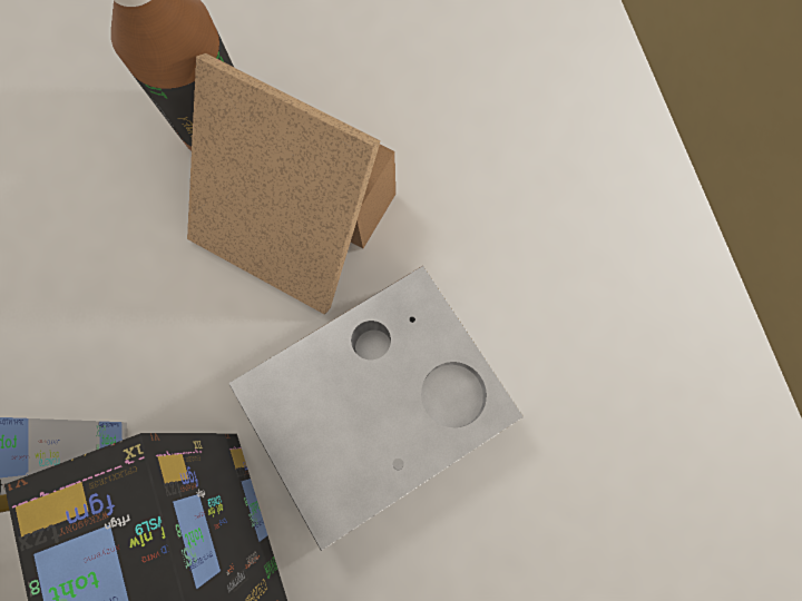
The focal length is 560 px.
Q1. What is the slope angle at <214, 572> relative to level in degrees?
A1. 90°

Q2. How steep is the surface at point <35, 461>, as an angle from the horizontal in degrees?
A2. 90°

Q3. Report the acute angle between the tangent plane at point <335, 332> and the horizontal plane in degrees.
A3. 0°

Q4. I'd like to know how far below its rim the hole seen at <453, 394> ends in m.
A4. 0.016 metres

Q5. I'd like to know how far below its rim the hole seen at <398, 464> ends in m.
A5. 0.005 metres

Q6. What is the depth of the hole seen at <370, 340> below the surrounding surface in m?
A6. 0.036 metres

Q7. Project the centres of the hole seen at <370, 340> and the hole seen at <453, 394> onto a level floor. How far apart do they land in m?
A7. 0.066 metres

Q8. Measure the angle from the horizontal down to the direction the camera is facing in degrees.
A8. 77°

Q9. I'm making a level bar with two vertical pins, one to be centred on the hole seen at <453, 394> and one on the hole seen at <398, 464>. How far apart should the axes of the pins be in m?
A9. 0.058 metres

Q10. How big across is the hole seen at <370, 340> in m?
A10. 0.027 metres

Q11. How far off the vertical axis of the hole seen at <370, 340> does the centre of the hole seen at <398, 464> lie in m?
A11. 0.083 metres

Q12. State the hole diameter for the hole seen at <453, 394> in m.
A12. 0.043 metres

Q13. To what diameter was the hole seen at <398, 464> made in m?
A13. 0.007 metres

